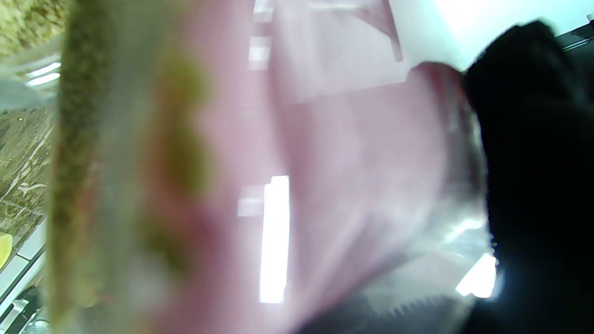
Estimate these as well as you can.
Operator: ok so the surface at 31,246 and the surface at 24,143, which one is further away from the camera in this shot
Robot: surface at 31,246
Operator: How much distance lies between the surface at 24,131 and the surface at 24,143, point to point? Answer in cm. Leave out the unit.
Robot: 1.7
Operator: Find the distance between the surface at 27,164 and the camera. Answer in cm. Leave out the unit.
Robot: 26.4
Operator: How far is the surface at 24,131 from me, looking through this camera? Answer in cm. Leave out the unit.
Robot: 22.6
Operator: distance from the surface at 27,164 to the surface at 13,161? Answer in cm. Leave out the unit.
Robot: 3.1
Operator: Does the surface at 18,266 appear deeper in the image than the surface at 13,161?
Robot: yes
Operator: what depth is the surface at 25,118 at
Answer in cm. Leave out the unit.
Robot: 21.4
